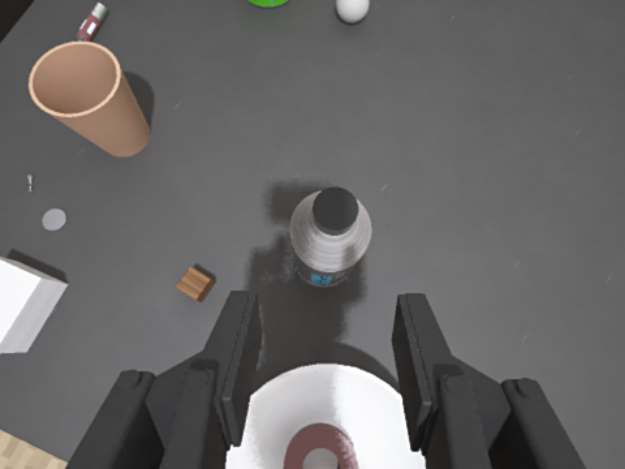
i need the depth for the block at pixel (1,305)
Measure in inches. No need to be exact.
13in
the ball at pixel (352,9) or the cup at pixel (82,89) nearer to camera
the cup
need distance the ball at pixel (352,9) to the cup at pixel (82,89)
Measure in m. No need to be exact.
0.31m
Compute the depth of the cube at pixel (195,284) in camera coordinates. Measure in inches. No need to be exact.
14in
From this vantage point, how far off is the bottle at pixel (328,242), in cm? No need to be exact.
26cm
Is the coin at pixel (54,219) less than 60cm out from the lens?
yes
